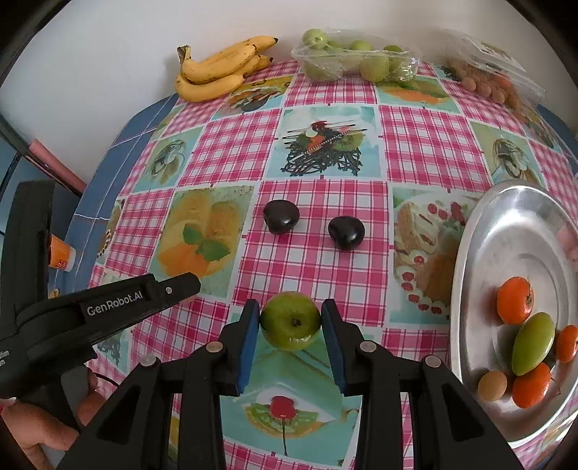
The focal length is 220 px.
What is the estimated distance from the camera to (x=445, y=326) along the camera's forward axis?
125 millimetres

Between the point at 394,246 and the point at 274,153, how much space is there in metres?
0.155

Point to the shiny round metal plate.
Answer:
[520, 224]

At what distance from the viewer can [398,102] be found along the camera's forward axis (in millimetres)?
207

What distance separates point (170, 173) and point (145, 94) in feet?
1.411

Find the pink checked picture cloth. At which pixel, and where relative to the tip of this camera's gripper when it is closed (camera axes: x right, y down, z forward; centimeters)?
(426, 145), offset (14.2, -14.3, 4.9)

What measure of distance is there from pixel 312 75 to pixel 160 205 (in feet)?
0.903

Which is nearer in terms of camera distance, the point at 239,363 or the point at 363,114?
the point at 239,363

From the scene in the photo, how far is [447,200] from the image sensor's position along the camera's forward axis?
0.508 feet

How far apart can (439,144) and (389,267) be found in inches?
5.92

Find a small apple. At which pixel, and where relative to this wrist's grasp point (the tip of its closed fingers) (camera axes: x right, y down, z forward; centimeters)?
[291,322], offset (0.1, 0.0, -2.4)

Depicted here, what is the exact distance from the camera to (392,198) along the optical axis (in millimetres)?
170

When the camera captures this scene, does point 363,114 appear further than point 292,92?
No

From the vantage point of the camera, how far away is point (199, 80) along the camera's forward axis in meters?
0.297

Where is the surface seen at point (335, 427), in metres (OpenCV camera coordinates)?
(0.034, 0.129, 0.119)

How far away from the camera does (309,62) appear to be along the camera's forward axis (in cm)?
21.5

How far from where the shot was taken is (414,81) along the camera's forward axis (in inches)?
8.70

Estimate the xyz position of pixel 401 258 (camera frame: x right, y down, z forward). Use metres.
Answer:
(0.087, 0.007, 0.153)

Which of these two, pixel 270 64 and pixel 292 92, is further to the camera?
pixel 270 64

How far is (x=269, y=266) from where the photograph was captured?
180 mm
